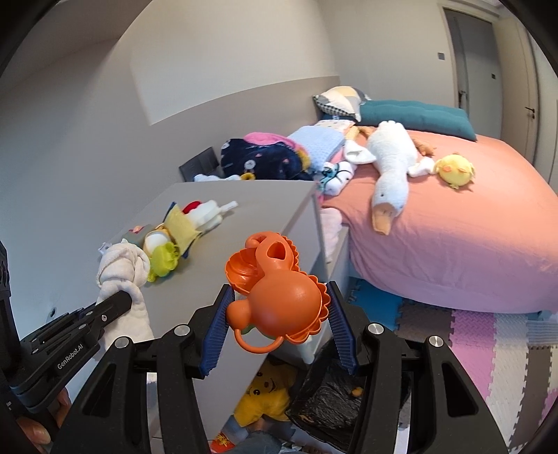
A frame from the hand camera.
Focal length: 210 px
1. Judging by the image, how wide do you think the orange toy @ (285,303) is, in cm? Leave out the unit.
4.5
